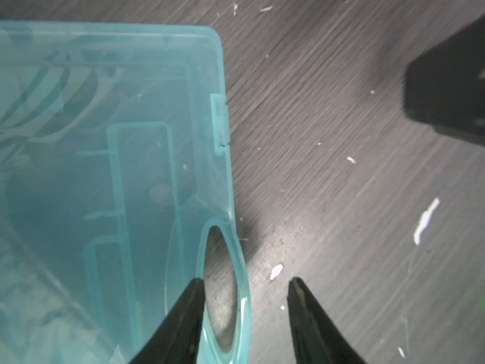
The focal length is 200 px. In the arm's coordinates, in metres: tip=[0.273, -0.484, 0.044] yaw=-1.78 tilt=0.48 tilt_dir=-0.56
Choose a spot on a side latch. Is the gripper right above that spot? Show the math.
Side latch: at (219, 123)
Where the gripper would land: (233, 269)
Error right in the picture ~ -0.007 m
Error up in the picture ~ 0.078 m
Picture right, in the arm's axes = (cos(yaw), sin(yaw)) = (cos(-1.78), sin(-1.78)) = (-0.208, -0.978)
Picture up, in the arm's axes = (-sin(yaw), cos(yaw)) = (0.978, -0.208)
Move = error right * picture right + error up * picture up = -0.007 * (-0.208, -0.978) + 0.078 * (0.978, -0.208) = (0.078, -0.009) m
Target = tip + move = (0.273, -0.484) + (0.078, -0.009) = (0.351, -0.493) m
Length of the move = sqrt(0.078**2 + (-0.009)**2) = 0.079 m
Lined up (within 0.02 m)? 0.079 >= 0.02, so no
